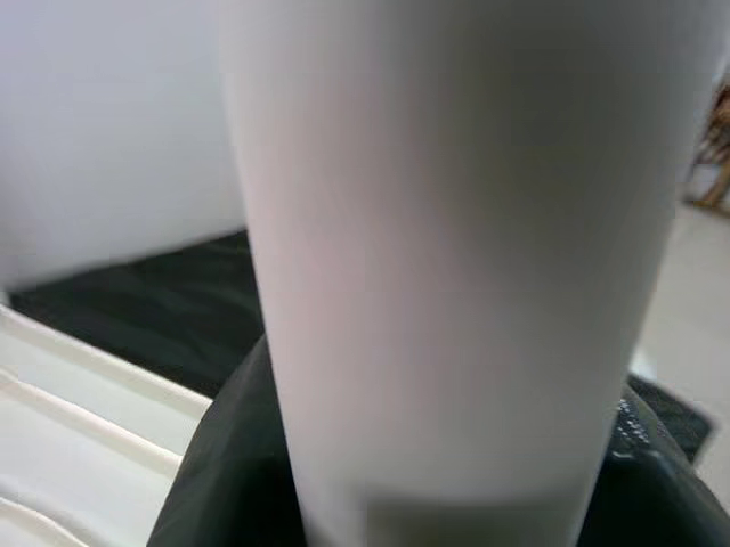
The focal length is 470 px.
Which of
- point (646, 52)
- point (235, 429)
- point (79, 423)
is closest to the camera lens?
point (646, 52)

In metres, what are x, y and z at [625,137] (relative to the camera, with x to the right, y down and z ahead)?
(0.026, -0.014, 0.046)

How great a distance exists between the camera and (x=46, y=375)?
1.311 ft

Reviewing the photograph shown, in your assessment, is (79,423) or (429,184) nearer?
(429,184)

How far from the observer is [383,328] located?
53 mm

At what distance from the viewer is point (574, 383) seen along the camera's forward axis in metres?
0.057

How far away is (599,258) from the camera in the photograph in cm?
5.1

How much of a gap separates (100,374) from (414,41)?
47.5 centimetres

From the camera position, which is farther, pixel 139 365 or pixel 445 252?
pixel 139 365

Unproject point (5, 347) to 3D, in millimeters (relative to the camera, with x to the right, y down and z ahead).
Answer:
(-331, 65, 419)

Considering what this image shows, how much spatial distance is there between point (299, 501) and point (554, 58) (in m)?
0.063

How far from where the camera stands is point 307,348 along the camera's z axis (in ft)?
0.200

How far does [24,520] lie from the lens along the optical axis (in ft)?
1.018

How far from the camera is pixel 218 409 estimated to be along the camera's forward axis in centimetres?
6.8

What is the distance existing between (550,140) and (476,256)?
0.013m

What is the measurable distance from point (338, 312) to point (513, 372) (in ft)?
0.071

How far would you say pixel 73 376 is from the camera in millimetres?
396

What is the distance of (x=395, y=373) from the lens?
5.5 cm

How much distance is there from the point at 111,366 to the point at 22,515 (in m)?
0.148

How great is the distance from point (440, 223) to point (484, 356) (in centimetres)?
1.6

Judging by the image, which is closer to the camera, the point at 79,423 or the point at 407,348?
the point at 407,348

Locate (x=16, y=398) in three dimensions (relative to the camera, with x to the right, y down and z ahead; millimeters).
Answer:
(-295, 103, 386)

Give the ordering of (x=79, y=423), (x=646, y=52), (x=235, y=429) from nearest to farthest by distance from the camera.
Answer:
(x=646, y=52)
(x=235, y=429)
(x=79, y=423)
